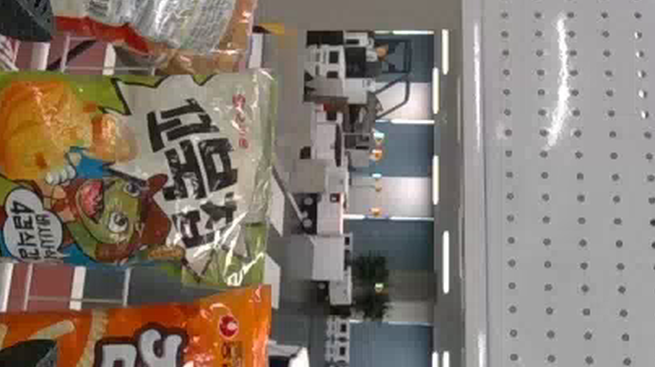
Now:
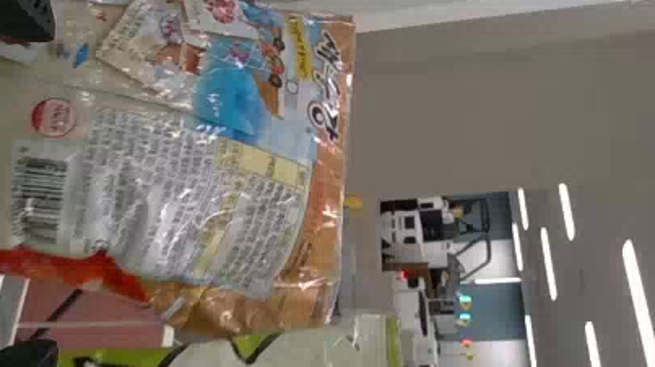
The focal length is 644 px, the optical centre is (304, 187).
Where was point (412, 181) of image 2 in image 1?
[334, 16]
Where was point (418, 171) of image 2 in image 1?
[341, 7]
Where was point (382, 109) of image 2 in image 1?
out of view
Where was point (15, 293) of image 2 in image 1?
[56, 52]
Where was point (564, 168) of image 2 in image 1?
hidden
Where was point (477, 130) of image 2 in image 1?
out of view
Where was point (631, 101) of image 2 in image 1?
out of view
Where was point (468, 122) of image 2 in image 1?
out of view
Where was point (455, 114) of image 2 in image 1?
out of view
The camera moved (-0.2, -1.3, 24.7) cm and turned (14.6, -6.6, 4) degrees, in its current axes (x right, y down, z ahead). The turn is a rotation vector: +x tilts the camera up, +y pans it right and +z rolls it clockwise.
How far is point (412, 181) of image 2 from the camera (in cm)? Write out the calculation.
Match in image 1: (334, 16)
Lens distortion: small
Corrected for the turn = (334, 16) rotated by (-14.6, 6.6, -4) degrees = (401, 179)
Disparity in x = 401 - 412 = -11 px
Pixels from centre = 401 - 304 = 97 px
Depth = (focal length * move right - pixels from centre * move ahead) / disparity = (644 * (-0.2) - 97 * 24.7) / (-11) = (-128.8 - 2395.9) / (-11) = -2524.7 / (-11) = 229.5 cm
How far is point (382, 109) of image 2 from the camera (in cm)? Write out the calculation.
Match in image 1: out of view, so can't triangulate
Depth by eye ≈ 198.2 cm
